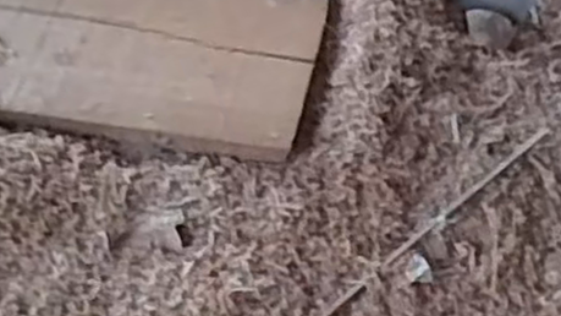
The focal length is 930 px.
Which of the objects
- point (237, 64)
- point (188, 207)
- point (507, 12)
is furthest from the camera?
point (507, 12)

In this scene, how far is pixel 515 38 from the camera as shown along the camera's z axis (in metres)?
1.113

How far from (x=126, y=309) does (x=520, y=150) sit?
1.483 feet

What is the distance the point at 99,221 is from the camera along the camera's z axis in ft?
2.844

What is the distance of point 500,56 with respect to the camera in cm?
108.7

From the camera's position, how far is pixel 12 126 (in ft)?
3.063

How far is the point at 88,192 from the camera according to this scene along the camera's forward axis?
34.73 inches

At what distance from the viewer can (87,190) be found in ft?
2.895

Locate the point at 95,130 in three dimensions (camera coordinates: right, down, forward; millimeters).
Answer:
(-182, -27, 928)

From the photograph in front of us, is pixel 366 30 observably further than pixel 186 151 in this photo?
Yes

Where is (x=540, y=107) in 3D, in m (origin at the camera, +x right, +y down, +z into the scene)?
(0.295, -0.058, 1.041)

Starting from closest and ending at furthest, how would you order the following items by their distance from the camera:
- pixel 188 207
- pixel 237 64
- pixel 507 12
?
1. pixel 188 207
2. pixel 237 64
3. pixel 507 12

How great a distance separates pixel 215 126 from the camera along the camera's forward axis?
3.003 ft

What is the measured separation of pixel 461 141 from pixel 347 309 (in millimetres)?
239

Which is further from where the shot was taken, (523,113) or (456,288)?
(523,113)

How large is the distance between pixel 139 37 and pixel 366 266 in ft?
1.147

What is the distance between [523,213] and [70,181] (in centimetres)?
46.0

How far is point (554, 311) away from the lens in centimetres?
91.5

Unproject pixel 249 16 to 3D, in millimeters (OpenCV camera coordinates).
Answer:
(-33, -155, 1032)

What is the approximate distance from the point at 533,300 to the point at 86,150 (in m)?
0.468

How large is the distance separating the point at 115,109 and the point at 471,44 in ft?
1.379

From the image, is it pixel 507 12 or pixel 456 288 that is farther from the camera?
pixel 507 12

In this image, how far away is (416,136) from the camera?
0.962 metres
